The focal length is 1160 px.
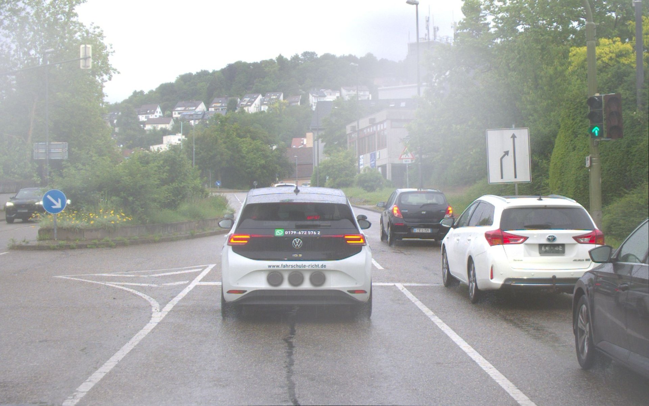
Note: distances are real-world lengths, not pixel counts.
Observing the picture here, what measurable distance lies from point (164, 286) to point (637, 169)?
11.4m

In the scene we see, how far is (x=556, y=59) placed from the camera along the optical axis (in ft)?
133

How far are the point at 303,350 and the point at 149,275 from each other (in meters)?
9.51

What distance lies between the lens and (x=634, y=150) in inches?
976

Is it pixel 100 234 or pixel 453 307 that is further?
pixel 100 234

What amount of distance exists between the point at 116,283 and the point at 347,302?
687 centimetres

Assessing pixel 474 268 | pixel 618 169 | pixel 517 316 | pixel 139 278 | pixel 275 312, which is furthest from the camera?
pixel 618 169

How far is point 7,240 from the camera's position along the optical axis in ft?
104

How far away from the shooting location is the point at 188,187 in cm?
3478

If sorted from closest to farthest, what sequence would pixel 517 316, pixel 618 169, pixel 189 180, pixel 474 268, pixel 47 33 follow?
pixel 517 316 → pixel 474 268 → pixel 618 169 → pixel 189 180 → pixel 47 33

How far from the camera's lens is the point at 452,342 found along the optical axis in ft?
38.6

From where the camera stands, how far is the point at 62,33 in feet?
255

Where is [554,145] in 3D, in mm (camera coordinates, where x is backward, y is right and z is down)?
(-35031, 7025, -1610)

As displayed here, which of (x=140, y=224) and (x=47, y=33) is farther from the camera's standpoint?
(x=47, y=33)

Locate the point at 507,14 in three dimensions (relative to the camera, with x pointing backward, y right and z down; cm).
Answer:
(-5085, 814, -804)

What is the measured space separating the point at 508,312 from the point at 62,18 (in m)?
67.0

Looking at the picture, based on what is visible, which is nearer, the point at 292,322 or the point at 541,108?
the point at 292,322

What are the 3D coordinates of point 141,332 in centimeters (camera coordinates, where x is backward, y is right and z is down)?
(-1243, -194, 142)

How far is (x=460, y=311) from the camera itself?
14.5m

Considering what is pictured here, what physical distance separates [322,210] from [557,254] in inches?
132

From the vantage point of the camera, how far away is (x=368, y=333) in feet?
41.4

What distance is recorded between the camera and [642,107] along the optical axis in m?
25.1

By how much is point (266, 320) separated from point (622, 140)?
1126 centimetres
